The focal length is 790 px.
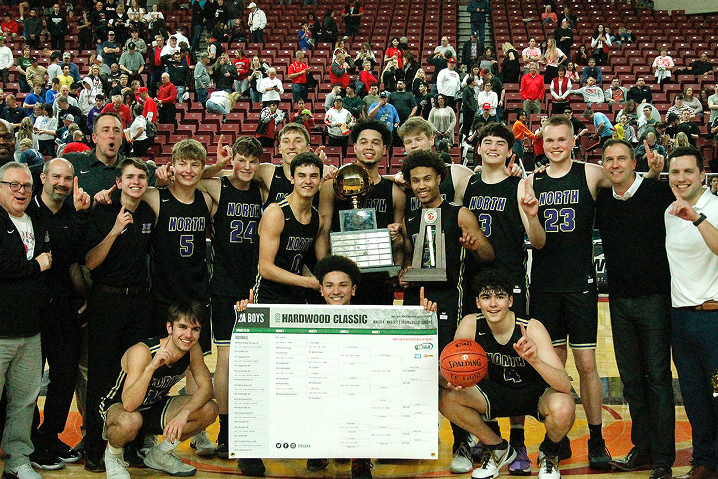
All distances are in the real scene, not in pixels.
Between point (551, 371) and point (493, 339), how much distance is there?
1.35 ft

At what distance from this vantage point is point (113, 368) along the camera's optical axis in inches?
198

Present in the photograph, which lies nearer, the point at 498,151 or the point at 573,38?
the point at 498,151

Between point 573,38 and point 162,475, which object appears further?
point 573,38

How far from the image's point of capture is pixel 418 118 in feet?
18.4

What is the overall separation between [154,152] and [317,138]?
320 centimetres

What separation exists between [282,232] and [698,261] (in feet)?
8.25

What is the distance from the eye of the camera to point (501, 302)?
4.63m

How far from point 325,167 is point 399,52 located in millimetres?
13689

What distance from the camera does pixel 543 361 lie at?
4.59m

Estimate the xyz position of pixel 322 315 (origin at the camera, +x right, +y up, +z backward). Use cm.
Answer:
(-22, -45, -468)

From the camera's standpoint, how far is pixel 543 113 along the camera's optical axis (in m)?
16.5

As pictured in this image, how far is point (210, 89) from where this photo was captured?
18094mm

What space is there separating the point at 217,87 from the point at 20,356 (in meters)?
13.2

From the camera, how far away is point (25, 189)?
466cm

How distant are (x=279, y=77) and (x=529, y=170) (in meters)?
6.90

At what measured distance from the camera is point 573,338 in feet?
16.6

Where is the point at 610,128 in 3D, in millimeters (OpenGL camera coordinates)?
(4578, 2021, -14344)

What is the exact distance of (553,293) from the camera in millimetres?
5070

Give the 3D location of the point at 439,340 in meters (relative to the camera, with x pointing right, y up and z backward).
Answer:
(0.52, -0.65, -5.09)

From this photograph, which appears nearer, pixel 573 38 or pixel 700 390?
pixel 700 390
